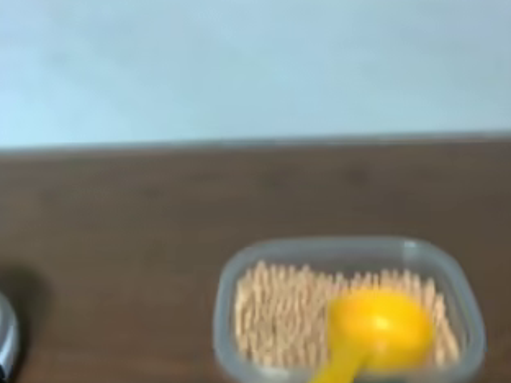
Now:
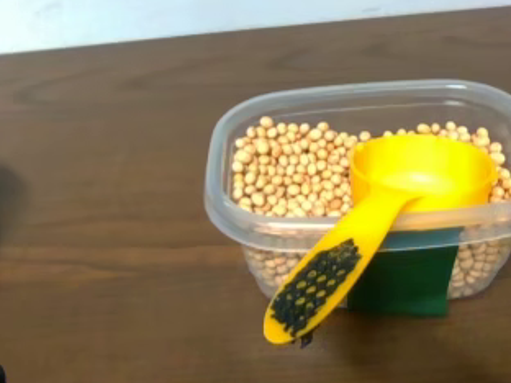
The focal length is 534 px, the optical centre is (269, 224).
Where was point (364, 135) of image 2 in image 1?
[339, 275]
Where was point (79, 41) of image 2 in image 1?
[96, 142]
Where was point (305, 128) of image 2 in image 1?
[292, 270]
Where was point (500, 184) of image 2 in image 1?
[439, 333]
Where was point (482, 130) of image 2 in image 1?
[430, 279]
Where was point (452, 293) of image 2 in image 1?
out of view
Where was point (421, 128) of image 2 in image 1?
[384, 273]
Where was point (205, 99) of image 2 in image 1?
[207, 211]
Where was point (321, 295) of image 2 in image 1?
out of view
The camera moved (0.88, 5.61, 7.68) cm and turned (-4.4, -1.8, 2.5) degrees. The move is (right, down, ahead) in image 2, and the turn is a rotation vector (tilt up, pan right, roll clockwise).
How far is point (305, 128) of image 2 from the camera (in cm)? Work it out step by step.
In image 1: (292, 270)
Lens distortion: small
Without the rotation = (292, 270) rotated by (4.4, 1.8, -2.5) degrees = (310, 228)
Disparity in y = 228 - 128 = 100 px
Pixels from centre = 228 - 224 = 4 px
Depth = (focal length × move down - pixels from centre × move ahead) / disparity = (534 × 5.61 - 4 × 7.68) / 100 = (2995.74 - 30.72) / 100 = 2965.02 / 100 = 29.7 cm
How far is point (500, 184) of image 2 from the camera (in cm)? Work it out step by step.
In image 1: (439, 333)
Lens distortion: small
Without the rotation = (439, 333) rotated by (4.4, 1.8, -2.5) degrees = (459, 284)
Disparity in y = 284 - 184 = 100 px
Pixels from centre = 284 - 224 = 60 px
Depth = (focal length × move down - pixels from centre × move ahead) / disparity = (534 × 5.61 - 60 × 7.68) / 100 = (2995.74 - 460.8) / 100 = 2534.94 / 100 = 25.3 cm
